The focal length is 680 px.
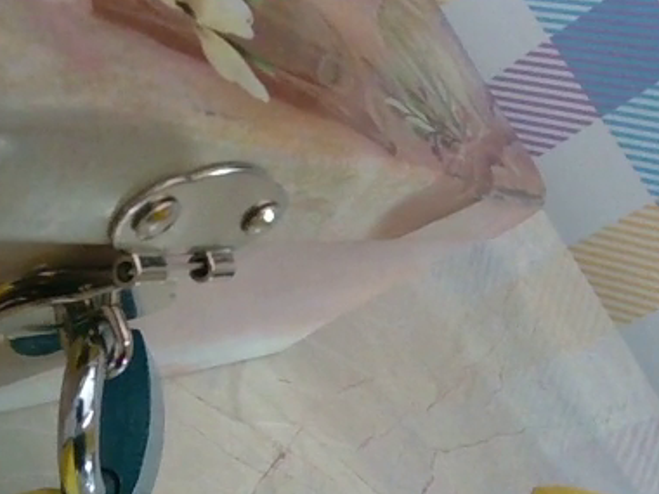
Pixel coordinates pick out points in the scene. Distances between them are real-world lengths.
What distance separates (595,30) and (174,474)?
60.6cm

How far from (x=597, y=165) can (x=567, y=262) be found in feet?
0.40

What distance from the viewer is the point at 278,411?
0.18 metres

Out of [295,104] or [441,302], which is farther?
[441,302]

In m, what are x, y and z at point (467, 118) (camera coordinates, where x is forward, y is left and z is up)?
(0.132, -0.026, 0.024)

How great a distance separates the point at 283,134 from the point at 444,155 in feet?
0.15

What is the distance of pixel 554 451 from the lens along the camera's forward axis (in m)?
0.33

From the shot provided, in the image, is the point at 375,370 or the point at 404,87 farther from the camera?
the point at 375,370

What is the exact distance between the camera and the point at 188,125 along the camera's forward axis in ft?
0.19

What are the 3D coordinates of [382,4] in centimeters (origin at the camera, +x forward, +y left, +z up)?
(12.8, -1.0, 4.5)

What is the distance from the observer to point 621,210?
635mm

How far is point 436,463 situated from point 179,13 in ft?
0.66

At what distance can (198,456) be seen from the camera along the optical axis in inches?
5.97

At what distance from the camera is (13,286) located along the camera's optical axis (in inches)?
2.83

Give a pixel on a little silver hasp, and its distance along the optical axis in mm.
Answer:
(195, 217), 68 mm

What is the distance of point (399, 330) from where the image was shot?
10.40 inches

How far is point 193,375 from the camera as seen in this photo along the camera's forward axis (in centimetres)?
16.4

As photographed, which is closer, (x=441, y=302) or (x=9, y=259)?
(x=9, y=259)

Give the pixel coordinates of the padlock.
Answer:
[111,430]
